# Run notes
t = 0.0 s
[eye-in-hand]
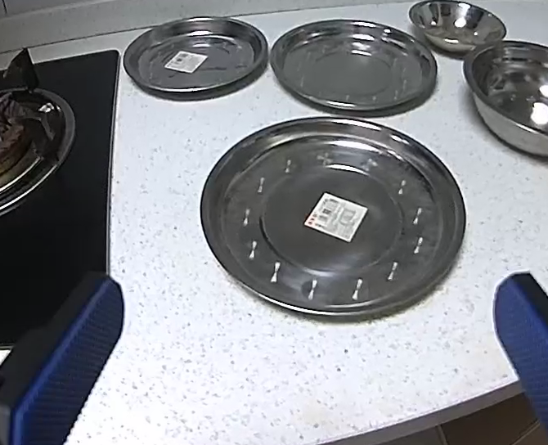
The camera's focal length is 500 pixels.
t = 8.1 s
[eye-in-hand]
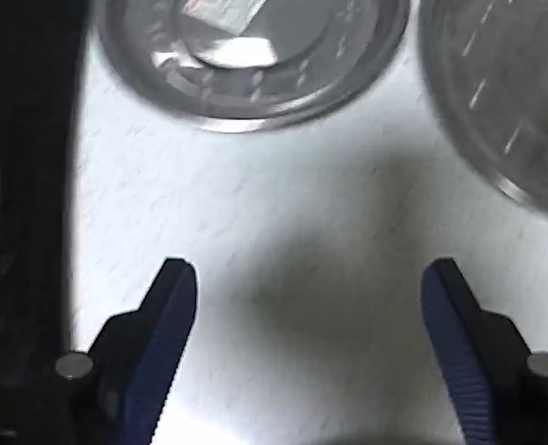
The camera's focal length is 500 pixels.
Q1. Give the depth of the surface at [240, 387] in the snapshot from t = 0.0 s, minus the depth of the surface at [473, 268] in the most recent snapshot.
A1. 9.6cm

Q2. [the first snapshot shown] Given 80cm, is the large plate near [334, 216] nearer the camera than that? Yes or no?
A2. Yes

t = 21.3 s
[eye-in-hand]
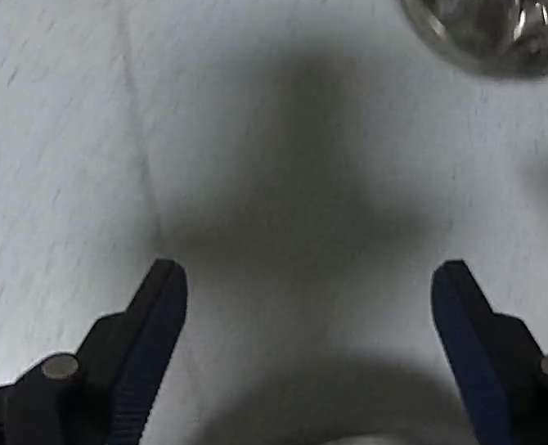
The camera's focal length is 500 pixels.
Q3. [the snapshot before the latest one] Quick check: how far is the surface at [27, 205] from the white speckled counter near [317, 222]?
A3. 13.8cm

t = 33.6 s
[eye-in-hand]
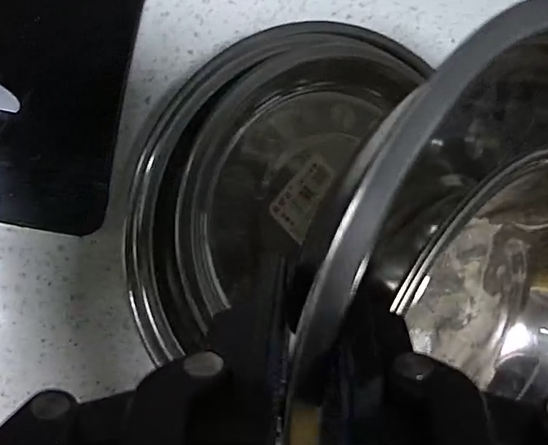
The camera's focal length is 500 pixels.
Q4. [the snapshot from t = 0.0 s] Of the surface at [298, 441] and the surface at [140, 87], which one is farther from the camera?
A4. The surface at [140, 87]

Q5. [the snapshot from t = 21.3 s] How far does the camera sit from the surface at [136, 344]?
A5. 8.8cm

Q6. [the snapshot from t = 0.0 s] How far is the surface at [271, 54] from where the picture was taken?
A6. 53.5cm

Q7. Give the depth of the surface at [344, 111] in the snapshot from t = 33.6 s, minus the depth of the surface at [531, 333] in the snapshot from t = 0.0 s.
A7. 14.2cm

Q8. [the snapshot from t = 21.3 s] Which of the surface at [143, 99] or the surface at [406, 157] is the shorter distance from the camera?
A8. The surface at [143, 99]

